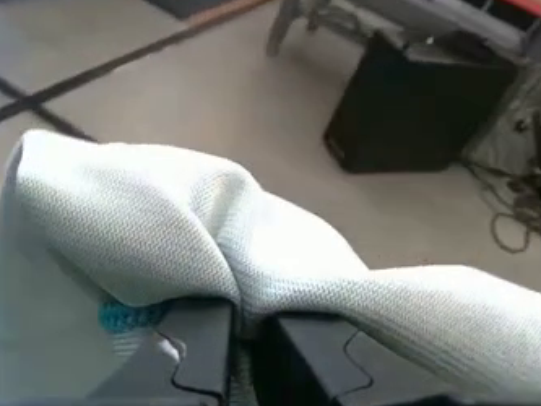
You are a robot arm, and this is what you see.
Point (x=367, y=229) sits 214.3 cm from the camera.
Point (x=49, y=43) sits 236.1 cm from the camera.
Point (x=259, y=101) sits 256.7 cm from the camera.
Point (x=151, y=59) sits 254.1 cm from the camera.
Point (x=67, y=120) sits 200.4 cm from the camera.
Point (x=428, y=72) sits 208.8 cm from the camera.
